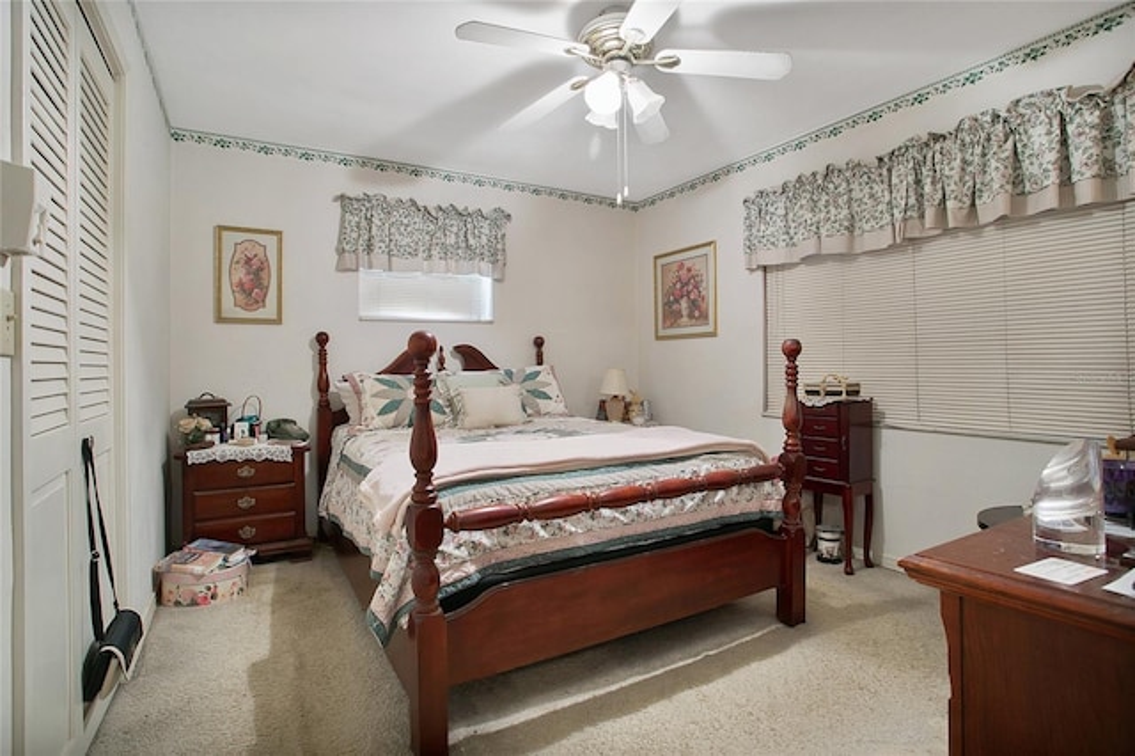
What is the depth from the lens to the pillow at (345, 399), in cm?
353.4
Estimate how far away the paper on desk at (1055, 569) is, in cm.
89.0
